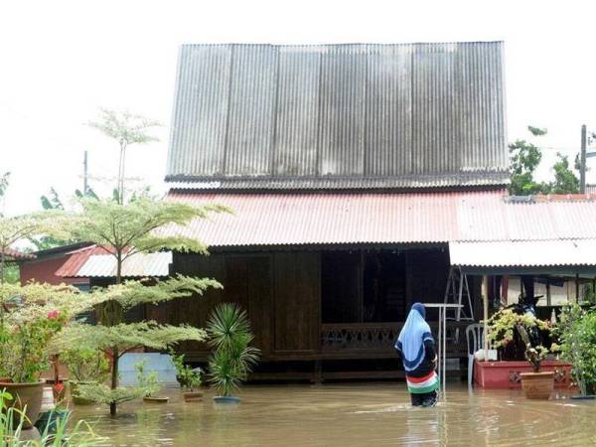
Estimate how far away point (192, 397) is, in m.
14.67
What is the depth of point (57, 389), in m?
11.67
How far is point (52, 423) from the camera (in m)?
9.21
